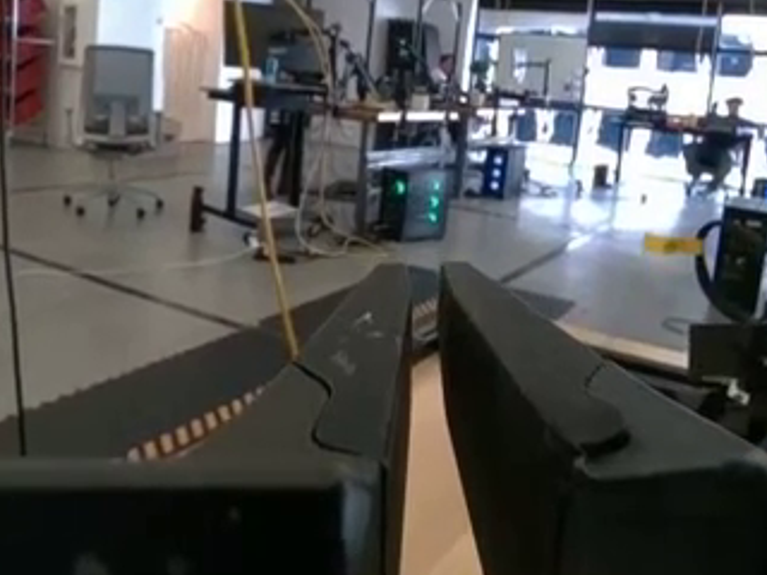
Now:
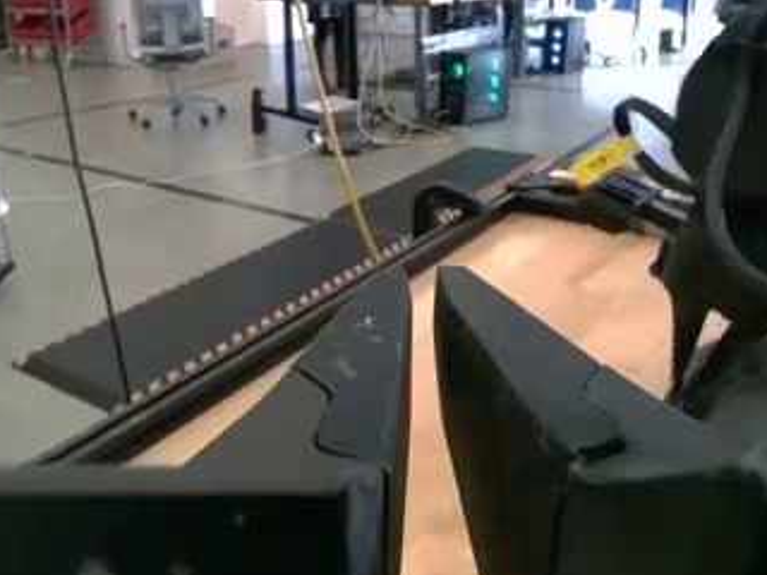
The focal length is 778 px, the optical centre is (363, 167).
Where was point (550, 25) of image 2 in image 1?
[491, 151]
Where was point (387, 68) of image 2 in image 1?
[330, 178]
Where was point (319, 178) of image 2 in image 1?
[252, 283]
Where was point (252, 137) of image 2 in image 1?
[188, 235]
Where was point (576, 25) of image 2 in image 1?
[516, 153]
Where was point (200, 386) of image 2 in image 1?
hidden
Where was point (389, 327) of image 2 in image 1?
on the gripper
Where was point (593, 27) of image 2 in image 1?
[532, 157]
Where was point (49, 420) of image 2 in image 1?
out of view
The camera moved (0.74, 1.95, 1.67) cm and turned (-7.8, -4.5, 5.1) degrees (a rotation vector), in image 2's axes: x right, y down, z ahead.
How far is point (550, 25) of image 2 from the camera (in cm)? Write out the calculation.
In image 1: (491, 151)
Lens distortion: small
Without the rotation = (491, 151) rotated by (7.8, 4.5, -5.1) degrees = (550, 29)
Disparity in y = 29 - 25 = 4 px, too small to triangulate
Estimated depth ≈ 544.7 cm
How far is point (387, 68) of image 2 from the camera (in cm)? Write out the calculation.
In image 1: (330, 178)
Lens distortion: small
Without the rotation = (330, 178) rotated by (7.8, 4.5, -5.1) degrees = (388, 72)
Disparity in y = 72 - 68 = 4 px, too small to triangulate
Estimated depth ≈ 495.9 cm
